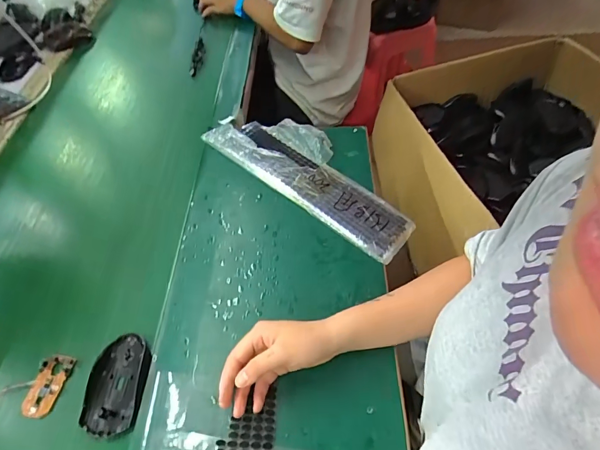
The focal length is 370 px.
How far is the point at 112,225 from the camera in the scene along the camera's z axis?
1.22 m

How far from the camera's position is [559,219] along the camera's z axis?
0.25 m

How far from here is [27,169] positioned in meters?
0.88

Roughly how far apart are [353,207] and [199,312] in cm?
27.1

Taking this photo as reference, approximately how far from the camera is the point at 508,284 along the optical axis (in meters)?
0.27

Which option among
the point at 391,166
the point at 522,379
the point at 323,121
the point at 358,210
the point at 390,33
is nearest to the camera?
the point at 522,379

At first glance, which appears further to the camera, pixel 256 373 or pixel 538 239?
pixel 256 373

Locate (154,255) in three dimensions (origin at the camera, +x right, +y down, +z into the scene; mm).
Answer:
(-518, 107, 1304)

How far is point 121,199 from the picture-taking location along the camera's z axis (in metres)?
1.29

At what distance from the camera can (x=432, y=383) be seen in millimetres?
316

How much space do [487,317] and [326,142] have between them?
1.483ft

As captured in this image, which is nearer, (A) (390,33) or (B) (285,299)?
(B) (285,299)

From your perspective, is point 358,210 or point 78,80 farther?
point 78,80

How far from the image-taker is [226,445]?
1.278 ft

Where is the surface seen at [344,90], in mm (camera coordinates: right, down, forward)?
(123, -372, 1015)

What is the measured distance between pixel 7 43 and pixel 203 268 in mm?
995

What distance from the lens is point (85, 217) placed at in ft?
3.80

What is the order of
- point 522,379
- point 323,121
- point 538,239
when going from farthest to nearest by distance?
1. point 323,121
2. point 538,239
3. point 522,379

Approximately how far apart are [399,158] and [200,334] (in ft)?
1.94

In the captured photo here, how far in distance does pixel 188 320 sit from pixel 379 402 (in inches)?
10.12

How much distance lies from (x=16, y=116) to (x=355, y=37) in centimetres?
78.1

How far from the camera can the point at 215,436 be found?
39.9 cm

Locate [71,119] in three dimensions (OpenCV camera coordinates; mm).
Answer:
(-934, -430, 1495)
